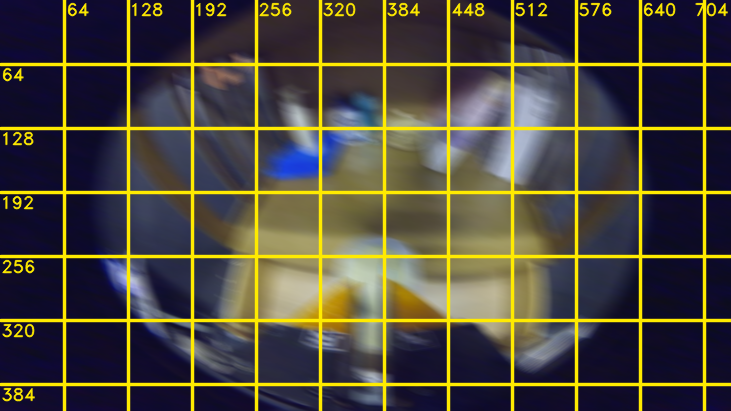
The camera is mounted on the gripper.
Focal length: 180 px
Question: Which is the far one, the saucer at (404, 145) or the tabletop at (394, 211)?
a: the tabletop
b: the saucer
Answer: b

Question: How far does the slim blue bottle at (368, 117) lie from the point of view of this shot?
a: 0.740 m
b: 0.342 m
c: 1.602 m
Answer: b

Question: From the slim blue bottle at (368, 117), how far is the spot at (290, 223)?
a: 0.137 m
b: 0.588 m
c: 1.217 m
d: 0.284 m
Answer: d

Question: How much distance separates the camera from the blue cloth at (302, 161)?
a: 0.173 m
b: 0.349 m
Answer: b

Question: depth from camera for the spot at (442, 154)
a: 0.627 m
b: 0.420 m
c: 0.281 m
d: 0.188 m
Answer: c

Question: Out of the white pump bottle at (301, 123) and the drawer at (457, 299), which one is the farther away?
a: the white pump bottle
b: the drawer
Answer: a

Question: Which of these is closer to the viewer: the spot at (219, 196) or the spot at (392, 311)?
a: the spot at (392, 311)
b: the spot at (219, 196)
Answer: a

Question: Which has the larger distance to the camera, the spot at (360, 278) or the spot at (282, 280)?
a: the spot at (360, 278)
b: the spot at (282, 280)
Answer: b

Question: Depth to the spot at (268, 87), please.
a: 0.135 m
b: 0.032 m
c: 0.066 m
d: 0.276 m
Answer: d

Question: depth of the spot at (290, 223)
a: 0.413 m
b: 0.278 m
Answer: b

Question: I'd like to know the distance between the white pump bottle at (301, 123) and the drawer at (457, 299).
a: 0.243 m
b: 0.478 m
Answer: b

